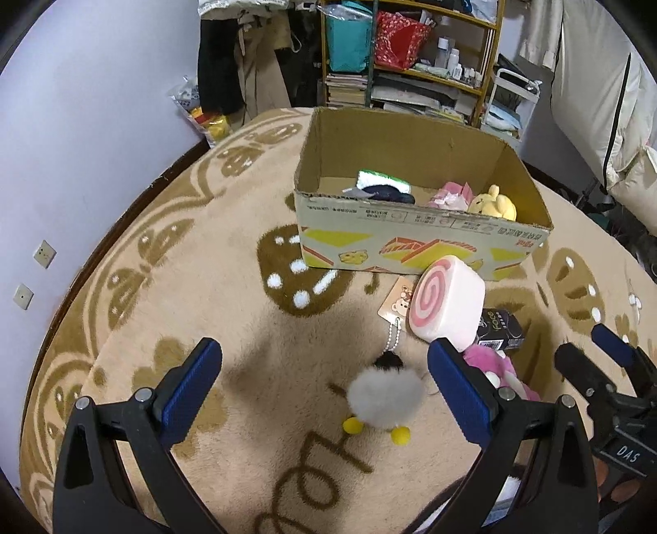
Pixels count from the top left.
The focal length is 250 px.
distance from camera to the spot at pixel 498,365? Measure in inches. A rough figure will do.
Close to 7 in.
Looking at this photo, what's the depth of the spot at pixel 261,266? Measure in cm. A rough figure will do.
The camera is 27 cm from the spot at pixel 261,266.
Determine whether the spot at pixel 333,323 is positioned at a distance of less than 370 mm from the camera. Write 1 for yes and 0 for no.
1
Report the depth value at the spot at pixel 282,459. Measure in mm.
It's about 170 mm away.
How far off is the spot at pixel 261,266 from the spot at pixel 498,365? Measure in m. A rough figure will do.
Just about 0.25 m.
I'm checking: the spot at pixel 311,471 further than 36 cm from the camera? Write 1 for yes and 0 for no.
0
